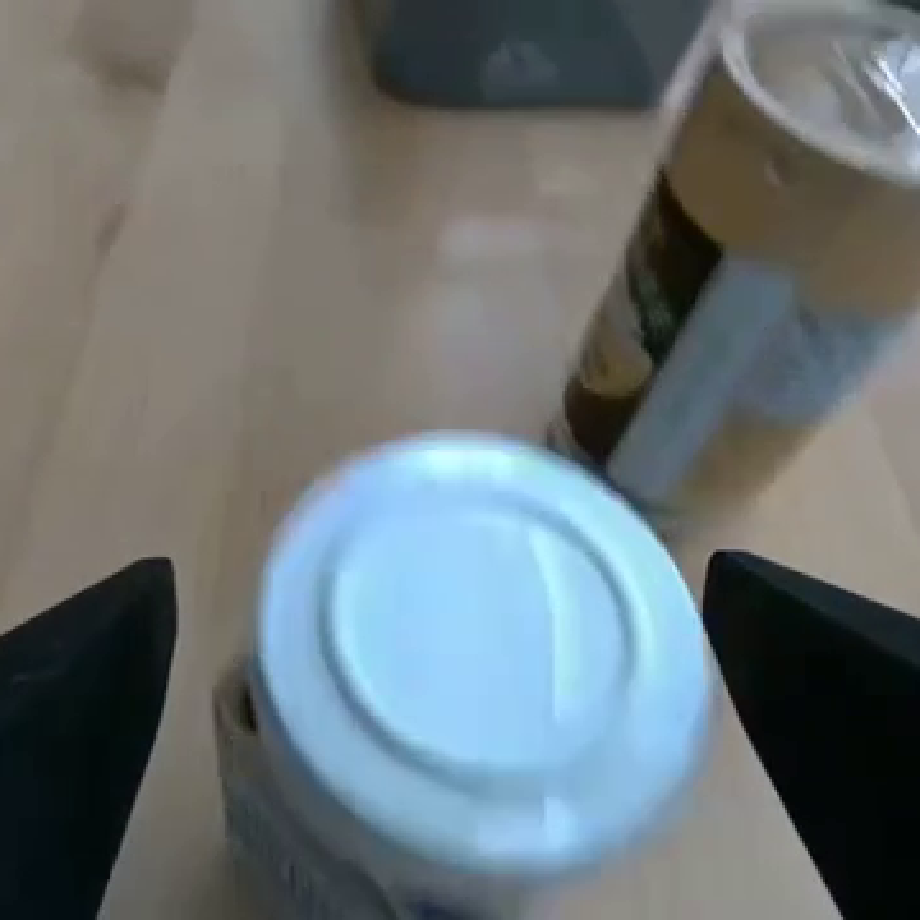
### Facing the same way as the lens, would the tan cylinder at (862, 141) be off to your right or left?
right

### If this scene were split into depth-ordered layers for compositing, would the layer for the tan cylinder at (862, 141) sit above the layer for the white cap at (484, 663)?
no

### Shifting the tan cylinder at (862, 141) which way, left or right in the camera view, would widen the horizontal gap between it and the white cap at (484, 663)?
right

### Is the claim 'the white cap at (484, 663) is nearer the camera than the tan cylinder at (862, 141)' false?
no

